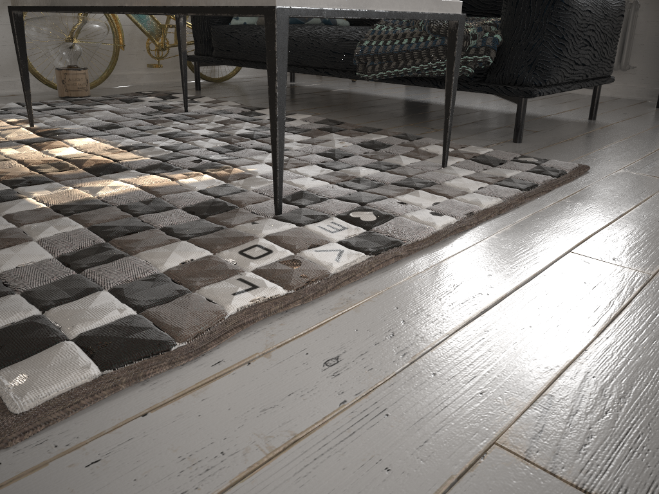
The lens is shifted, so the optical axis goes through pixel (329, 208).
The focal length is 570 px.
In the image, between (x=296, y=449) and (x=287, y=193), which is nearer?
(x=296, y=449)

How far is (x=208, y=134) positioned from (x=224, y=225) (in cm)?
105

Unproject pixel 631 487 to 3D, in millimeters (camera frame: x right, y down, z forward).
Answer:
(306, 283, 576)

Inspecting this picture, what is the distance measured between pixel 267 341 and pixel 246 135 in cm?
143

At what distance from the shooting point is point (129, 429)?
0.64 meters

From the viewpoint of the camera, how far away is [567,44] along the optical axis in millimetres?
2146

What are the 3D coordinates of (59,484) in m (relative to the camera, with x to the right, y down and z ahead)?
(-0.27, 0.27, 0.56)

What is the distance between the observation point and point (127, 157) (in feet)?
5.84

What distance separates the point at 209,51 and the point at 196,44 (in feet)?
0.39

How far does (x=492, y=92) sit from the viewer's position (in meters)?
2.21

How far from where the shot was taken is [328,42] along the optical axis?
2737 millimetres

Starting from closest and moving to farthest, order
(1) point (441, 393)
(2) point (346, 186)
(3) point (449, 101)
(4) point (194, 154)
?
(1) point (441, 393)
(2) point (346, 186)
(3) point (449, 101)
(4) point (194, 154)

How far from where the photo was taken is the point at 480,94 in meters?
3.72

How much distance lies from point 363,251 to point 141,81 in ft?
10.5

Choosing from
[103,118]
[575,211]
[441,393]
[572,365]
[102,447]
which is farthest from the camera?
[103,118]

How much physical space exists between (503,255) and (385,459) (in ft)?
2.06

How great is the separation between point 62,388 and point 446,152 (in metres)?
1.33

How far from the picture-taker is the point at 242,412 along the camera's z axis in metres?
0.67

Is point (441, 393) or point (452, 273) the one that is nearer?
point (441, 393)

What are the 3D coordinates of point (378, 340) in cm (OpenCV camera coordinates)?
(7, 19, 83)

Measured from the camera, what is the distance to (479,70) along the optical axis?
2.29 metres

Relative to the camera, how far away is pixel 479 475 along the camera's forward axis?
0.59 meters

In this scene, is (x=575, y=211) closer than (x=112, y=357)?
No
